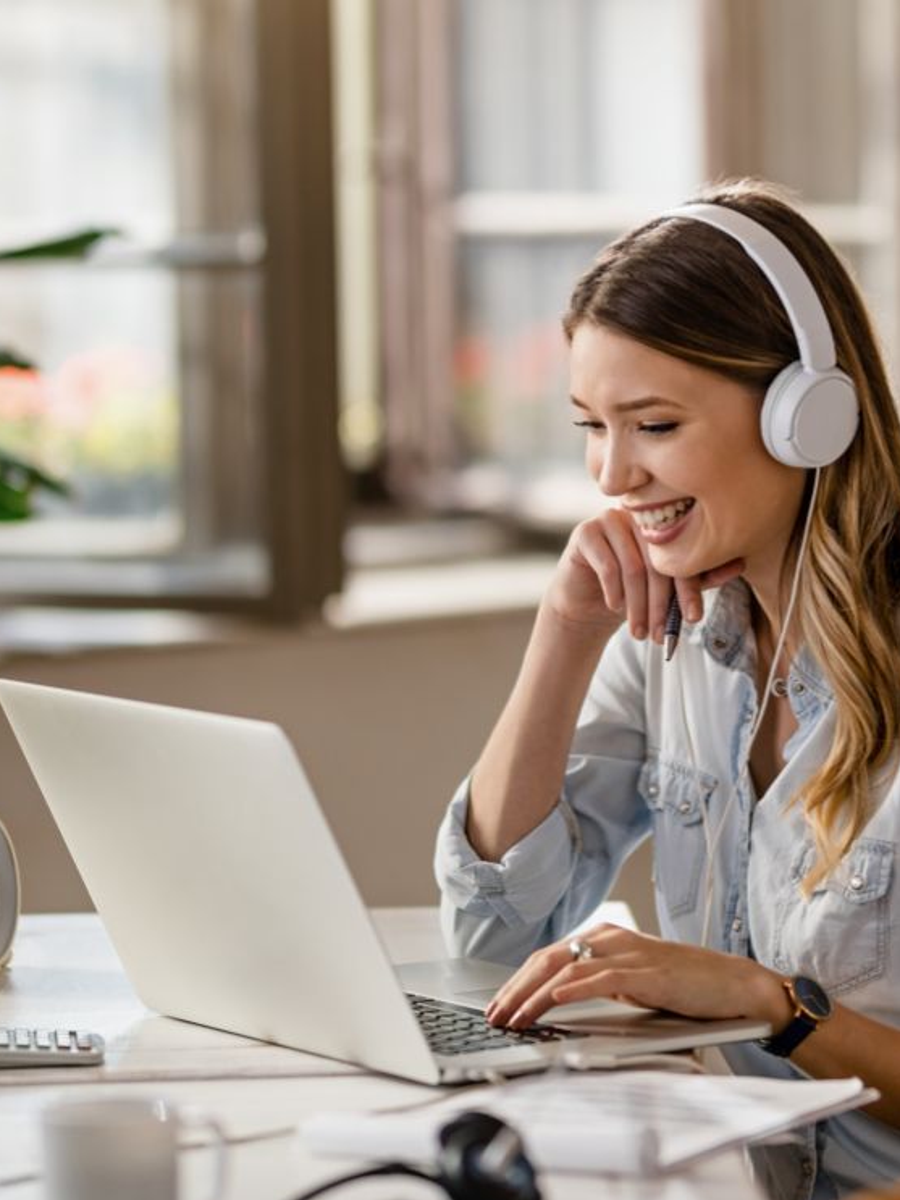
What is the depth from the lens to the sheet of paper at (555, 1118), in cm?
350.4
